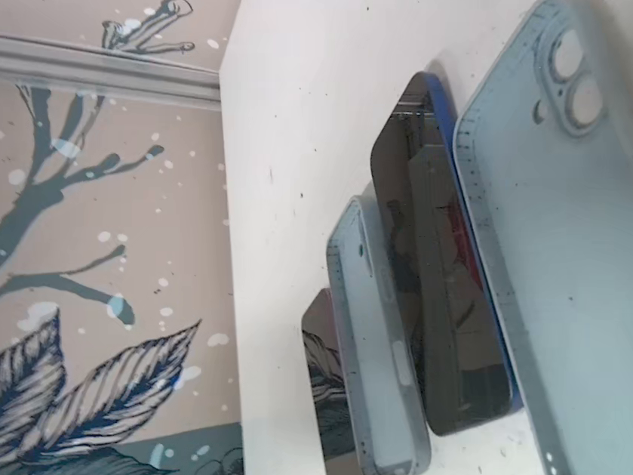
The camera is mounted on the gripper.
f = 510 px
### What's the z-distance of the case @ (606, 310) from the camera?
~14.0cm

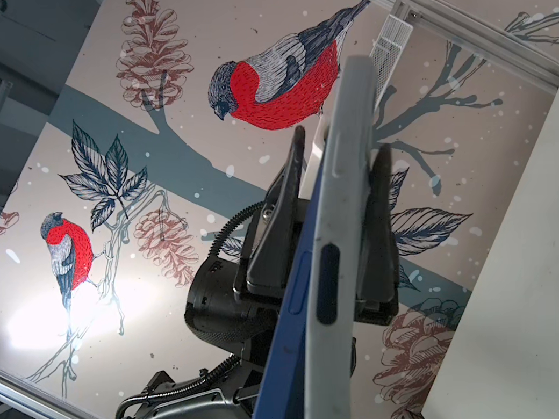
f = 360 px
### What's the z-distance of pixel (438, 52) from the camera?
~76.5cm

